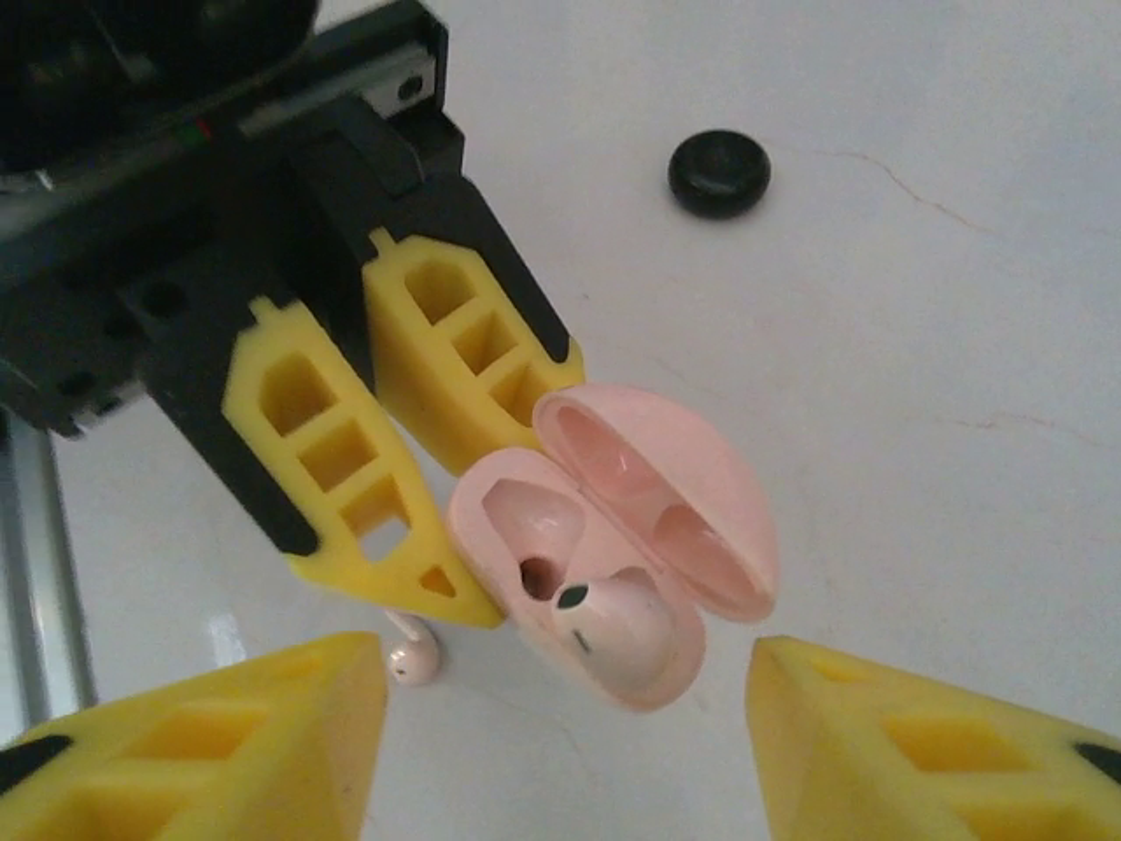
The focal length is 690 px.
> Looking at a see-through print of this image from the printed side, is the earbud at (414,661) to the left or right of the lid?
left
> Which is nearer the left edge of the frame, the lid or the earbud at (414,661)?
the earbud
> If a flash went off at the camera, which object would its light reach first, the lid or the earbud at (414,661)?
the lid
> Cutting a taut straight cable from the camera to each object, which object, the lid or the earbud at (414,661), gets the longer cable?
the earbud
